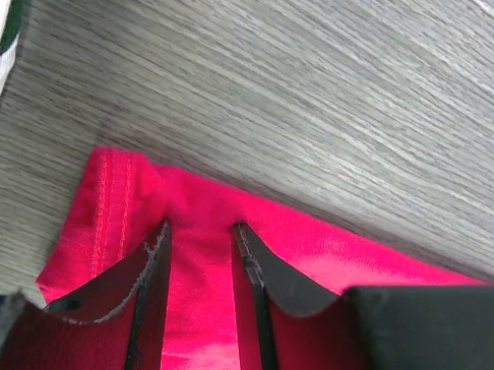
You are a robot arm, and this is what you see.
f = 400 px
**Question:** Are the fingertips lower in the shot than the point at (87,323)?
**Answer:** No.

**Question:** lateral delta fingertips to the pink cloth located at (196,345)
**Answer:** 3 mm to the left.

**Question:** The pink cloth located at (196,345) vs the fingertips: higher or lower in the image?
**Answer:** Lower.

